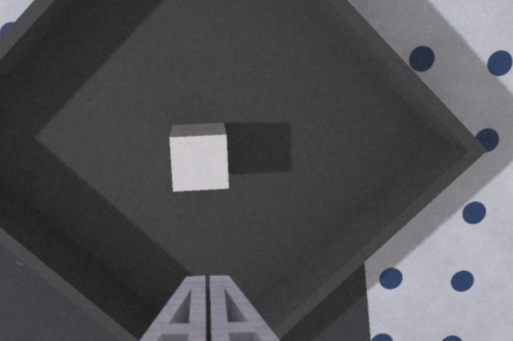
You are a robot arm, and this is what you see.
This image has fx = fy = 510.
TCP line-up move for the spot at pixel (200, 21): 0.002 meters left; 0.044 meters up
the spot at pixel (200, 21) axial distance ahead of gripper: 0.184 meters
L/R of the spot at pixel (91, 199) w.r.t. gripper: Left
